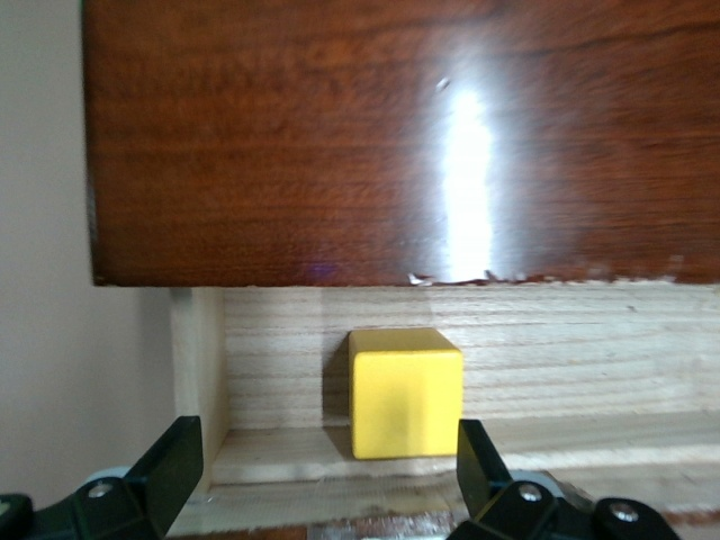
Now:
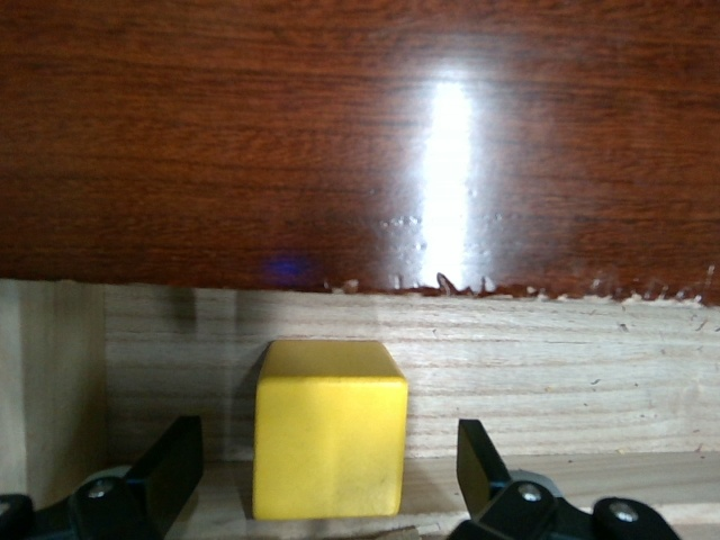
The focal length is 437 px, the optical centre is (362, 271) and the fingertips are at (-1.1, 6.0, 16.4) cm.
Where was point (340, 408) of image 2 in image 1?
[413, 376]
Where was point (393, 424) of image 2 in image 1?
[453, 387]
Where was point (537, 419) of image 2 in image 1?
[564, 386]
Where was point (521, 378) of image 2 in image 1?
[549, 354]
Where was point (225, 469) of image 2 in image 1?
[320, 432]
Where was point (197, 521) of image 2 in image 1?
[307, 465]
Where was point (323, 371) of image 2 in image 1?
[398, 348]
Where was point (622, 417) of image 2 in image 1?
[636, 384]
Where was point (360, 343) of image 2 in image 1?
[419, 330]
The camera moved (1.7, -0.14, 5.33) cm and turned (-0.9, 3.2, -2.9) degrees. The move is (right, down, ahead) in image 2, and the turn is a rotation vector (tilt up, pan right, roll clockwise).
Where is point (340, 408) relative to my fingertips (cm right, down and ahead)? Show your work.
Match in image 1: (413, 376)
Lens distortion: small
Without the rotation = (413, 376) rotated by (0.9, -3.2, 2.9) degrees = (383, 370)
Disparity in x = 383 - 340 = 43 px
Pixels from centre = 383 - 362 = 21 px
Depth = (focal length * move right - pixels from centre * move ahead) / disparity = (437 * 1.7 - 21 * 5.33) / 43 = (742.9 - 111.93) / 43 = 630.97 / 43 = 14.7 cm
Right of the camera = (x - centre x) * depth / focal length = (340 - 362) * 14.7 / 437 = -0.7 cm
Down from the camera = (y - centre y) * depth / focal length = (408 - 271) * 14.7 / 437 = 4.6 cm
Offset = (right, down, depth) - fingertips = (-0.7, 4.6, 14.7) - (-1.1, 6.0, 16.4) = (0.4, -1.4, -1.7) cm
Between the fingers? maybe
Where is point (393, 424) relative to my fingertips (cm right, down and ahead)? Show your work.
Match in image 1: (453, 387)
Lens distortion: small
Without the rotation = (453, 387) rotated by (0.9, -3.2, 2.9) degrees = (422, 382)
Disparity in y = 382 - 424 = -42 px
Pixels from centre = 382 - 271 = 111 px
Depth = (focal length * move down - pixels from centre * move ahead) / disparity = (437 * (-0.14) - 111 * 5.33) / (-42) = (-61.18 - 591.63) / (-42) = -652.81 / (-42) = 15.5 cm
Right of the camera = (x - centre x) * depth / focal length = (393 - 362) * 15.5 / 437 = 1.1 cm
Down from the camera = (y - centre y) * depth / focal length = (424 - 271) * 15.5 / 437 = 5.4 cm
Offset = (right, down, depth) - fingertips = (1.1, 5.4, 15.5) - (-1.1, 6.0, 16.4) = (2.2, -0.6, -0.9) cm
Between the fingers? maybe
